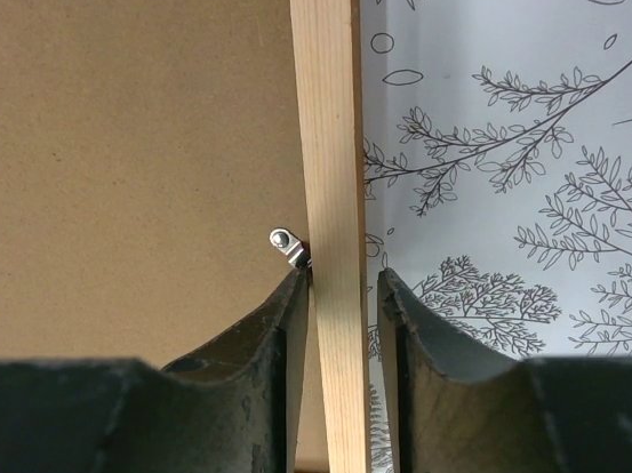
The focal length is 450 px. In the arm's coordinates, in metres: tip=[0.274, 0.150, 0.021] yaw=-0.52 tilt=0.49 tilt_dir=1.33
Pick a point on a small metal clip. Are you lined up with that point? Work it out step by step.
Small metal clip: pixel (285, 241)
Going straight down, the gripper lands at: (341, 279)
Offset right in the image ≈ -0.020 m
Offset up in the image ≈ 0.009 m
Image right, in the arm's axes = (cos(yaw), sin(yaw)) = (cos(-0.52), sin(-0.52)) = (0.868, -0.497)
Image up, in the arm's axes = (-sin(yaw), cos(yaw)) = (0.497, 0.868)
Move = offset right * image right + offset up * image up = -0.020 * (0.868, -0.497) + 0.009 * (0.497, 0.868) = (-0.013, 0.018) m
Target = tip + move = (0.274, 0.150) + (-0.013, 0.018) = (0.261, 0.168) m
Length of the move = sqrt((-0.013)^2 + 0.018^2) = 0.022 m
Lined up (within 0.02 m)? 0.022 >= 0.02, so no
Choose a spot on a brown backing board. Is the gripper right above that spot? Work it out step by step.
Brown backing board: pixel (142, 150)
Going straight down, the gripper lands at: (341, 279)
Offset right in the image ≈ -0.068 m
Offset up in the image ≈ 0.040 m
Image right, in the arm's axes = (cos(yaw), sin(yaw)) = (cos(-0.52), sin(-0.52)) = (0.868, -0.497)
Image up, in the arm's axes = (-sin(yaw), cos(yaw)) = (0.497, 0.868)
Move = offset right * image right + offset up * image up = -0.068 * (0.868, -0.497) + 0.040 * (0.497, 0.868) = (-0.039, 0.069) m
Target = tip + move = (0.274, 0.150) + (-0.039, 0.069) = (0.235, 0.219) m
Length of the move = sqrt((-0.039)^2 + 0.069^2) = 0.079 m
Lined up (within 0.02 m)? 0.079 >= 0.02, so no
